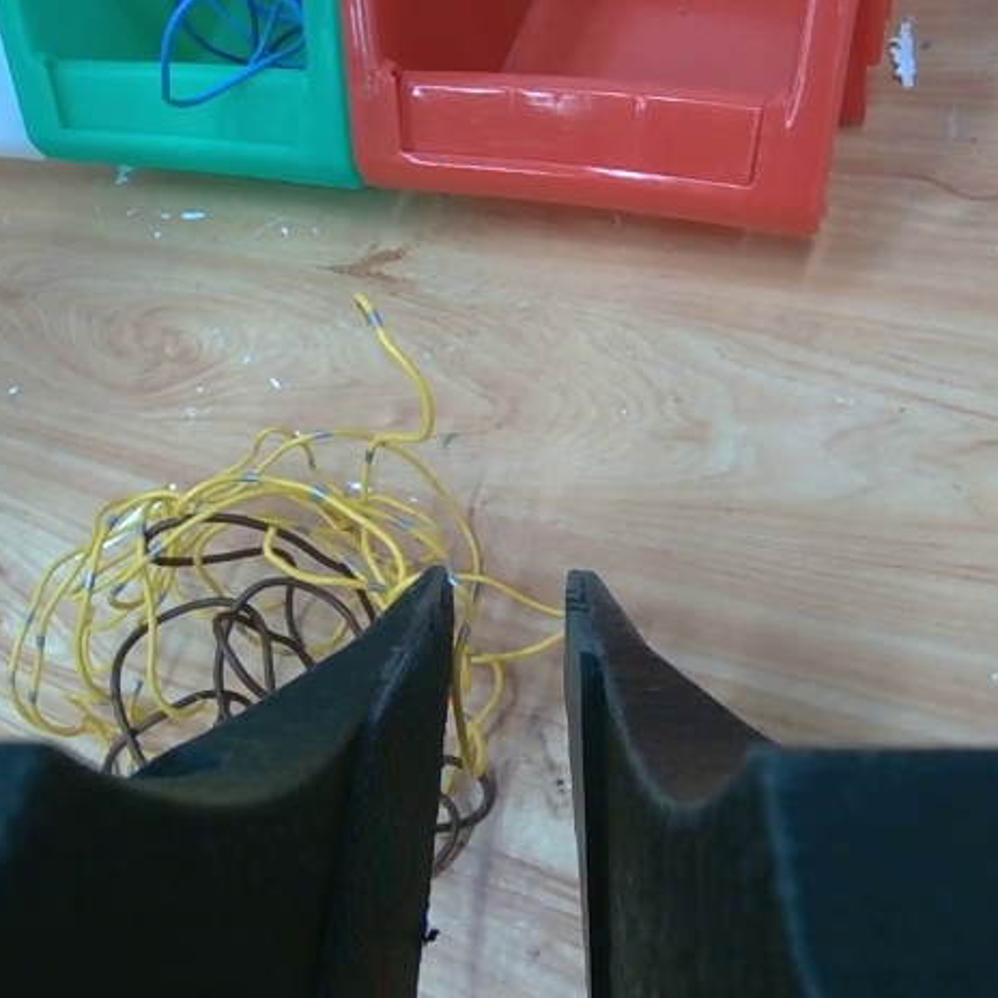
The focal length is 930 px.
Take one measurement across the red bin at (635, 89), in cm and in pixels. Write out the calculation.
True size ≈ 12.8 cm
Edges: (351, 100), (863, 100)
Size in the image = 863 - 351 = 512 px
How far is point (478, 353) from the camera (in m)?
0.25
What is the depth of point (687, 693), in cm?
9.5
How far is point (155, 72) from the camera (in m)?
0.26
